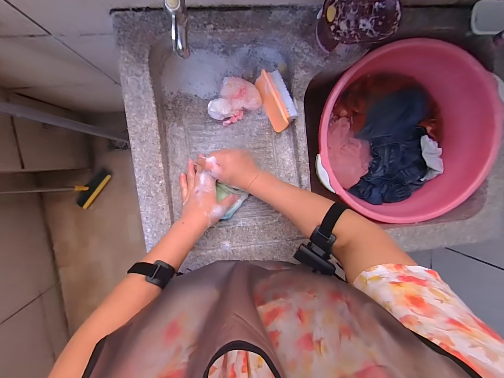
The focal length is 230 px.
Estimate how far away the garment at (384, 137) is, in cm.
64.4
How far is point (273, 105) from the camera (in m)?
0.505
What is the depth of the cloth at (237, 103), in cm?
52.8
